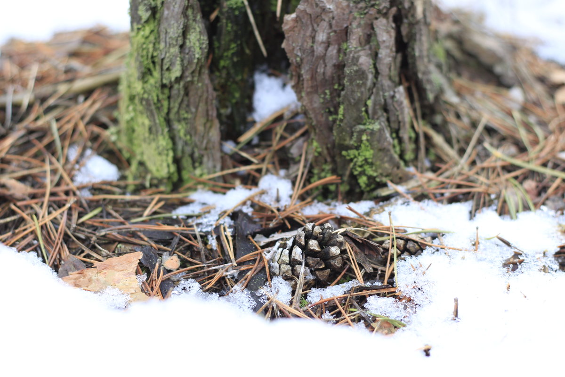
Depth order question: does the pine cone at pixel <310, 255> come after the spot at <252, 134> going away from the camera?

no

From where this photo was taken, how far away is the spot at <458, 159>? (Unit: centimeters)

36.0

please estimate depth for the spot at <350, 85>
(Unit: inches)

12.1

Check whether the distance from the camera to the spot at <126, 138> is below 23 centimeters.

no

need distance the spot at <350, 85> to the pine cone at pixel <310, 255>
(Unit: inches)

4.3

